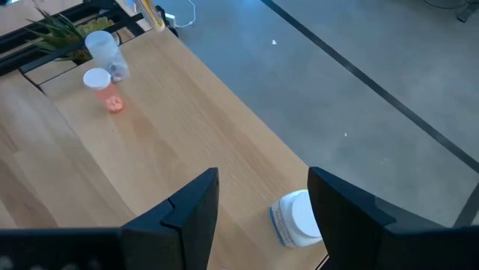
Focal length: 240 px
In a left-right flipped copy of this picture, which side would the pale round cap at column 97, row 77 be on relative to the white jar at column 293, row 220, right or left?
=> right
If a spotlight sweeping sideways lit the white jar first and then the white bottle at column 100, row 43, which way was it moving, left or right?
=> left
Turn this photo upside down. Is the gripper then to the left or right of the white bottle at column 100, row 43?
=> left
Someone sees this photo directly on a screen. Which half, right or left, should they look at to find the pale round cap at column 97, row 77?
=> left
